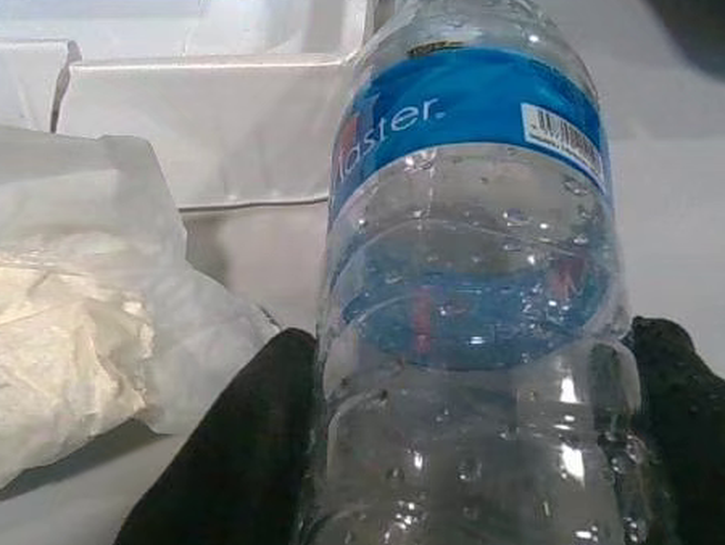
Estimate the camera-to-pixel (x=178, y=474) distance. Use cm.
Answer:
It's roughly 7.2 cm from the lens.
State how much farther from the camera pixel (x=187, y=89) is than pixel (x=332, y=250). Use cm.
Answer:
Looks like 3.8 cm.
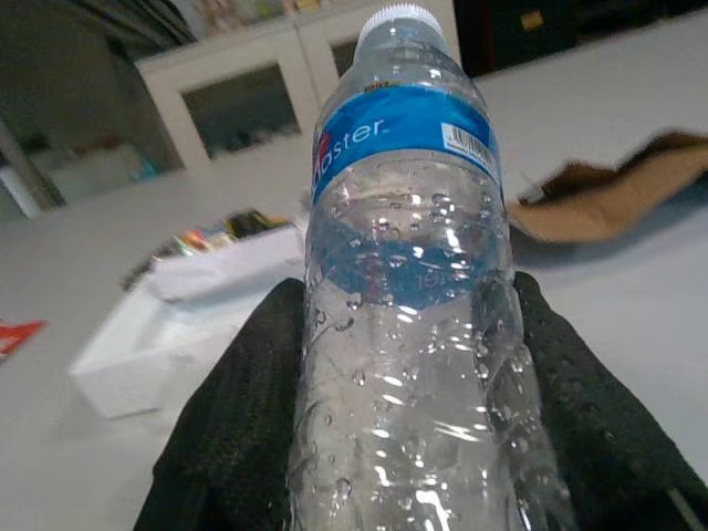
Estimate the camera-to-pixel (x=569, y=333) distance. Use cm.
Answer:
It's roughly 7.5 cm from the lens.
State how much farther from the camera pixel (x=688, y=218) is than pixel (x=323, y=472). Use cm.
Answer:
Looks like 18.7 cm.
